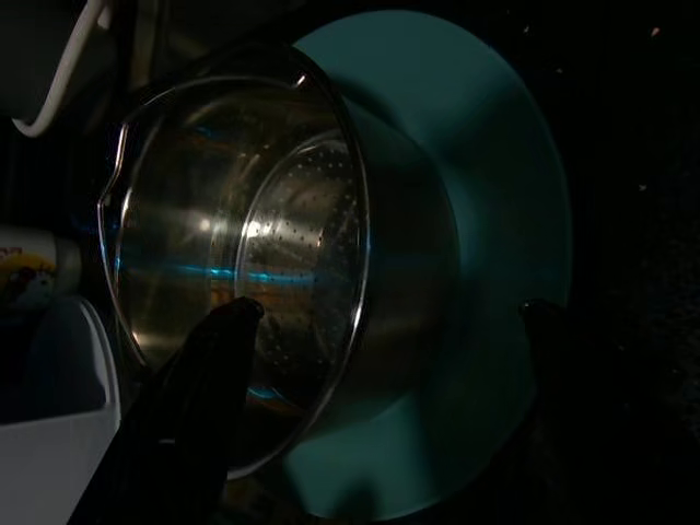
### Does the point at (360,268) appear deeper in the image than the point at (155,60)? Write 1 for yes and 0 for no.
0

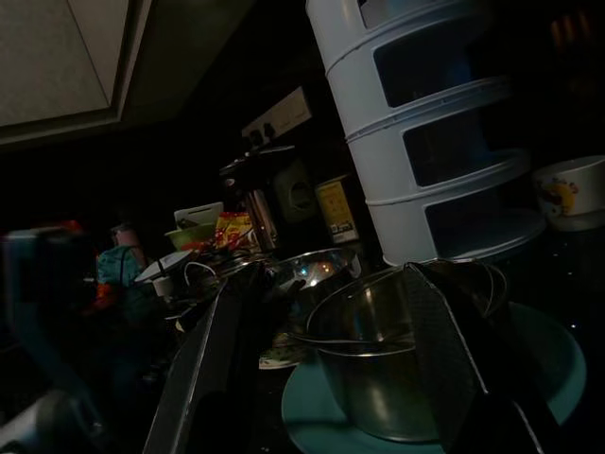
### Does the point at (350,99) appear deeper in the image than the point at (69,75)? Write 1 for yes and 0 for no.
0

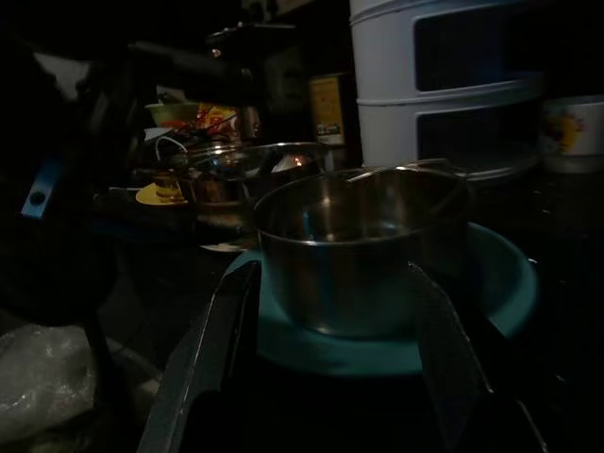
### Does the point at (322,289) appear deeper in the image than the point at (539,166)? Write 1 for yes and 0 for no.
0

